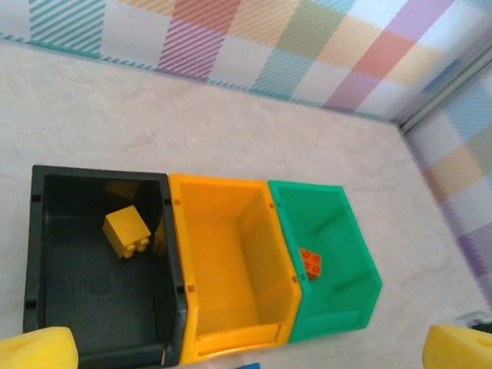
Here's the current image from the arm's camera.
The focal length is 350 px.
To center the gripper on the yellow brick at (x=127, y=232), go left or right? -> left
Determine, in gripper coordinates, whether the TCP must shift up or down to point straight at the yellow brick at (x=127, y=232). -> down
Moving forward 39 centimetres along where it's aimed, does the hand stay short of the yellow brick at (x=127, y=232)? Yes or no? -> no
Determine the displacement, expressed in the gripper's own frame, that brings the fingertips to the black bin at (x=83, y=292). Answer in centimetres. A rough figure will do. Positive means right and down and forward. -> -16, 15, 20
